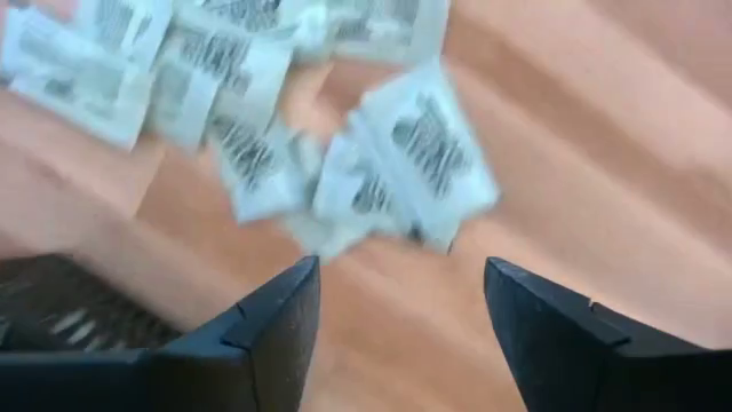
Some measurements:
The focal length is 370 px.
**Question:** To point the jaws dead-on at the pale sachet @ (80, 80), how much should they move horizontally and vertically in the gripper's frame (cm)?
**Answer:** left 13.3 and up 5.1

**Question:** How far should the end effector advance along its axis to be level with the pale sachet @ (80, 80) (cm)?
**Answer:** 6.7

